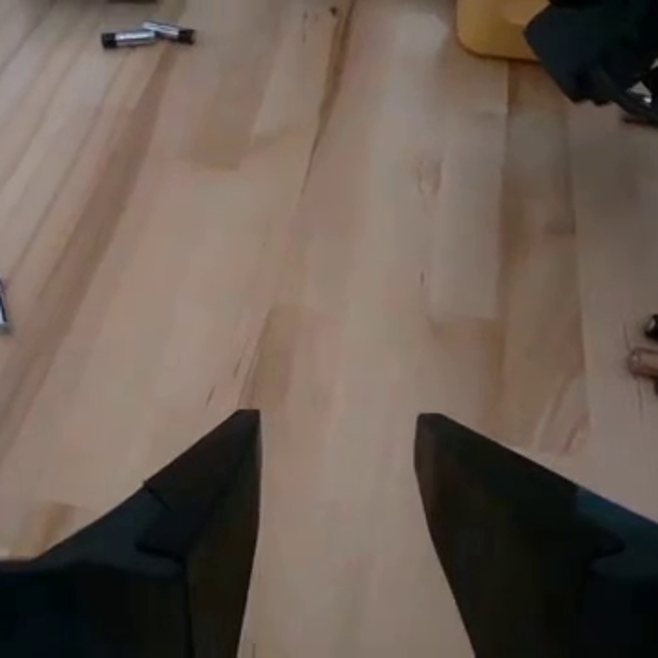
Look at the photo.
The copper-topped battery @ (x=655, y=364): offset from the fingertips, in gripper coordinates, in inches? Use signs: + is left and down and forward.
-7.8, 2.9, 8.3
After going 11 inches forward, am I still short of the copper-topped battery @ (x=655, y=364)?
no
